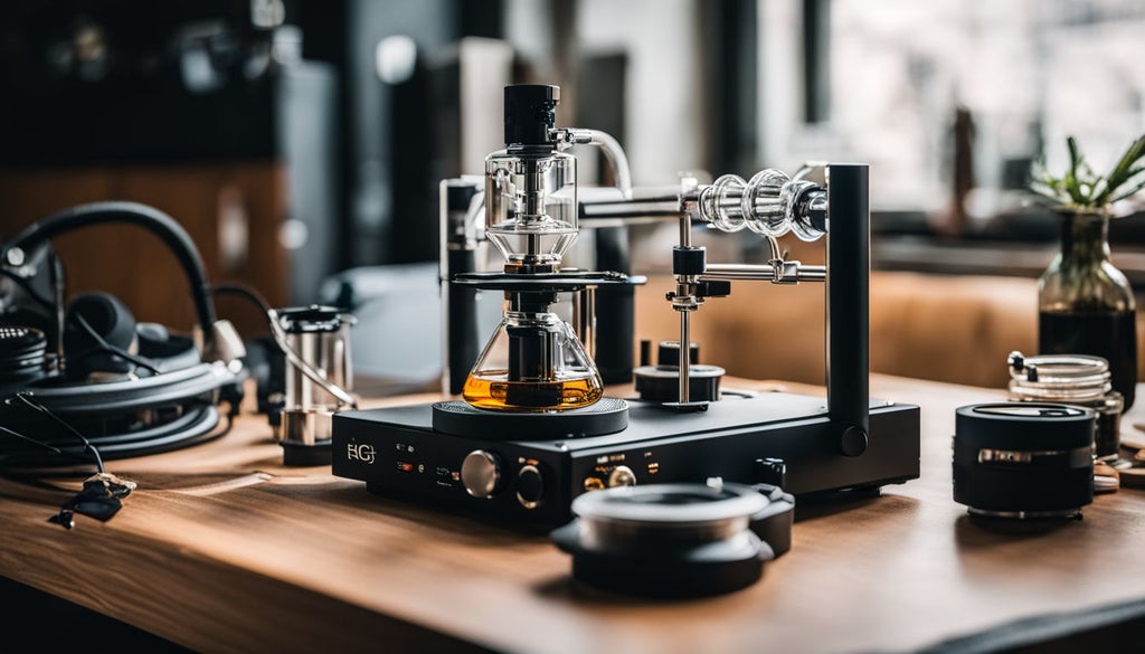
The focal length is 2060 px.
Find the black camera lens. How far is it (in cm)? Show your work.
Location: (1023, 460)
Endpoints: (954, 458), (1093, 460)
Size in pixels = sqrt((1093 - 954)^2 + (460 - 458)^2) = 139 px
True size: about 8.2 cm
Distance = focal length * true size / size in pixels = 2060 * 8.2 / 139 = 121.5 cm
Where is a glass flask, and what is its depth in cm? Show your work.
Location: (1090, 301)
Endpoints: (1067, 212), (1127, 409)
Size in pixels = sqrt((1127 - 1067)^2 + (409 - 212)^2) = 206 px
True size: about 16.2 cm
Distance = focal length * true size / size in pixels = 2060 * 16.2 / 206 = 162.0 cm
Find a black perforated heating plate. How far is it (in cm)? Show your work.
Location: (531, 423)
Endpoints: (433, 423), (627, 420)
Size in pixels = sqrt((627 - 433)^2 + (423 - 420)^2) = 194 px
True size: about 11.5 cm
Distance = focal length * true size / size in pixels = 2060 * 11.5 / 194 = 122.1 cm
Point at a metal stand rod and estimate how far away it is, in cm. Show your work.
Location: (759, 273)
Endpoints: (701, 275), (825, 274)
Size in pixels = sqrt((825 - 701)^2 + (275 - 274)^2) = 124 px
True size: about 8.0 cm
Distance = focal length * true size / size in pixels = 2060 * 8.0 / 124 = 132.9 cm
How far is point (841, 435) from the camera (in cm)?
127.6
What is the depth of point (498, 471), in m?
1.199
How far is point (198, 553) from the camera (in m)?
1.174
